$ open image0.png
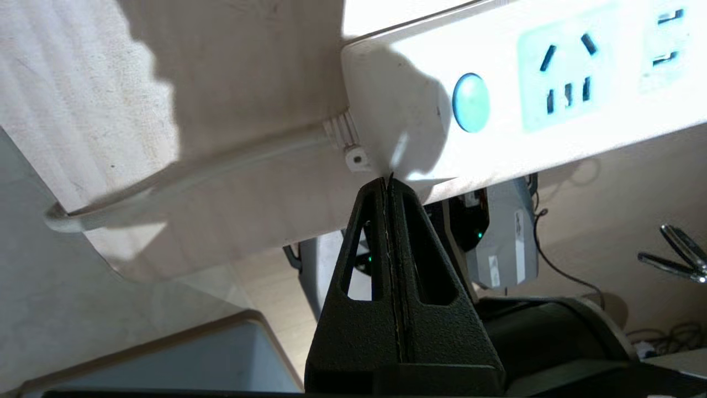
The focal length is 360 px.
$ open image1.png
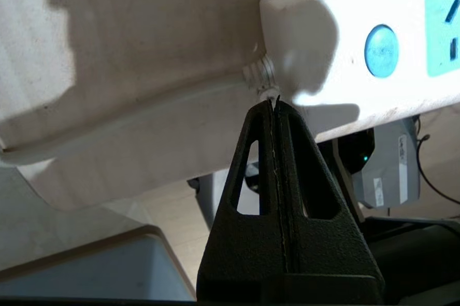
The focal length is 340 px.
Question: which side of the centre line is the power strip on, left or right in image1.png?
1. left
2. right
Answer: 2.

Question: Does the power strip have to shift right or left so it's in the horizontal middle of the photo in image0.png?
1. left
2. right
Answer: 1.

